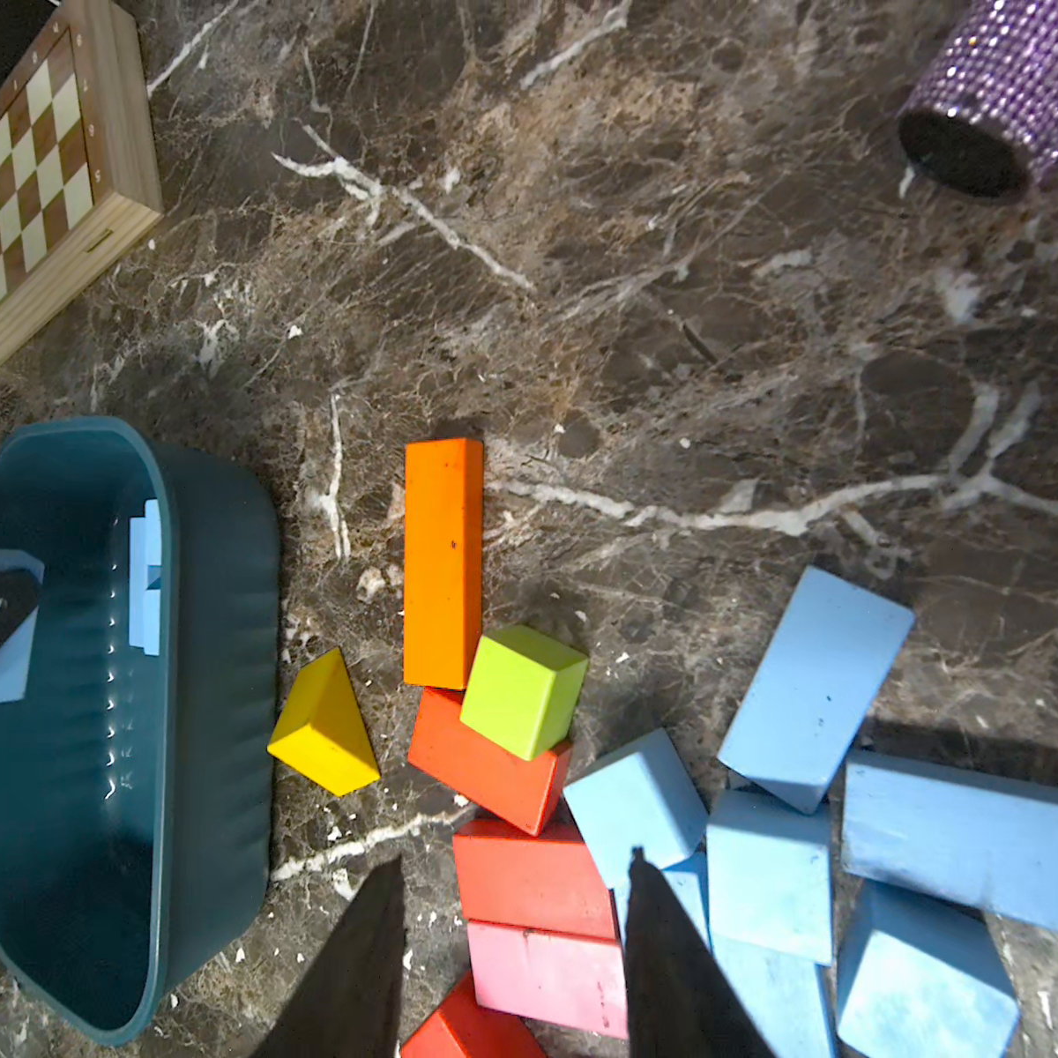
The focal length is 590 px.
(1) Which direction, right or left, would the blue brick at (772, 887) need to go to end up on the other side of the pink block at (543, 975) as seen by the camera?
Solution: Left.
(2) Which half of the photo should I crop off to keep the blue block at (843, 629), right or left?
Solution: Left.
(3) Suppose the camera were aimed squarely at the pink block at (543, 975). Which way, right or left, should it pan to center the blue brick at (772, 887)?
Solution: Right.
